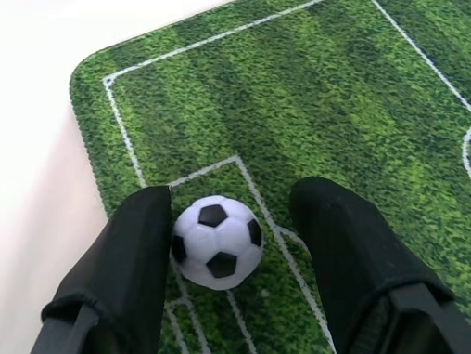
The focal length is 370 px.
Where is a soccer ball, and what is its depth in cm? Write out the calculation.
Pixel: (215, 241)
Opposite edges: (183, 275), (249, 209)
Size in the image = sqrt((249 - 183)^2 + (275 - 209)^2) = 93 px
Actual size: about 2.2 cm
Depth = focal length * actual size / size in the image = 370 * 2.2 / 93 = 8.8 cm
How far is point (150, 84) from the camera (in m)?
0.123
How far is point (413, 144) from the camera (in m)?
0.112
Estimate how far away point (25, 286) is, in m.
0.107
